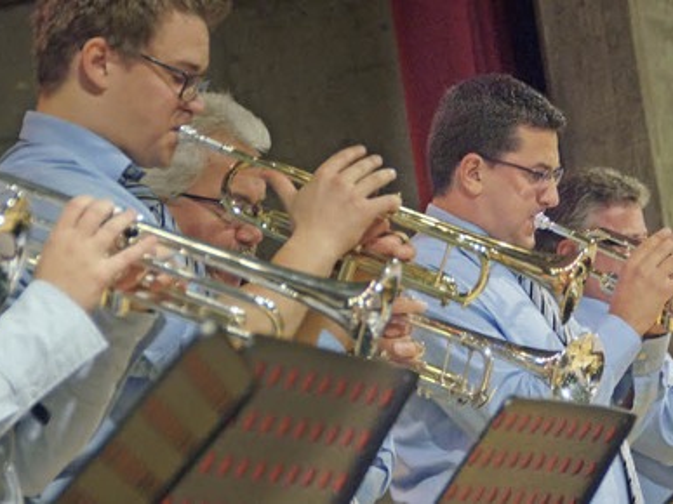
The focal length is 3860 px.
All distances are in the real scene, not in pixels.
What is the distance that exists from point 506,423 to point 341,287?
0.38 meters

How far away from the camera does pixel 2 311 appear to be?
6.31 metres

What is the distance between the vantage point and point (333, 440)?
19.8 ft

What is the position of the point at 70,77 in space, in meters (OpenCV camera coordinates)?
(-0.53, -0.35, 7.69)

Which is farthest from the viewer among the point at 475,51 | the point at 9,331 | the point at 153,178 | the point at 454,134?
the point at 475,51

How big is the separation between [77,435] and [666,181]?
30.4ft

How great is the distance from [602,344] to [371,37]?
23.6 ft

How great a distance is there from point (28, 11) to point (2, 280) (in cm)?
965

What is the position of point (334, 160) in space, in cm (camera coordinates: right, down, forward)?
(0, -18, 743)

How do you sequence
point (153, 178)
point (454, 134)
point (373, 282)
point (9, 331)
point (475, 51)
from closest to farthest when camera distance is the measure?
point (9, 331), point (373, 282), point (153, 178), point (454, 134), point (475, 51)

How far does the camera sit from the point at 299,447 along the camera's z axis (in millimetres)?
5970

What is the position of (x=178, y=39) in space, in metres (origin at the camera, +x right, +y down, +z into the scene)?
(-0.32, -0.43, 7.80)

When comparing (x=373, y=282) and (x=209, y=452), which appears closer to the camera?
(x=209, y=452)

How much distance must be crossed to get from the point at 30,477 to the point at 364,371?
2.57ft

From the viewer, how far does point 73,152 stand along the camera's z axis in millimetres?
7482

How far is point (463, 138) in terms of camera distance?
1054 cm

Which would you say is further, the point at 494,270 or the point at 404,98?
the point at 404,98

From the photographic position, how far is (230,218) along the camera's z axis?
9.03 m

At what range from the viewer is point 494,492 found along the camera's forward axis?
23.5 ft

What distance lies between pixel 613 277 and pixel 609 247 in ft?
0.37

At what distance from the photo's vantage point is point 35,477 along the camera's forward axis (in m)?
6.40

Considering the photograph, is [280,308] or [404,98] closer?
[280,308]

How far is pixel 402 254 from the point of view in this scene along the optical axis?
8.05 meters
